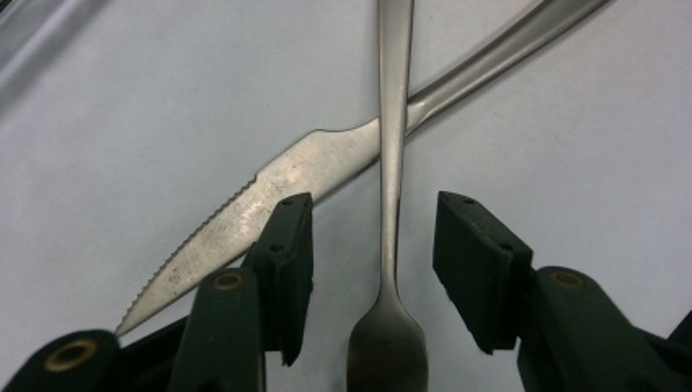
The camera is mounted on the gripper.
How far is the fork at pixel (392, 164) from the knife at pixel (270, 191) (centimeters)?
4.3 centimeters

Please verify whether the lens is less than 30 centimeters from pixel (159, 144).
yes

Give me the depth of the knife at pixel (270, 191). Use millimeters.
120 millimeters

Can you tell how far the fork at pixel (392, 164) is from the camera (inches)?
4.7 inches

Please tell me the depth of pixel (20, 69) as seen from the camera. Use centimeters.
11.9 centimeters

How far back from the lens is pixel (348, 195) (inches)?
4.8 inches

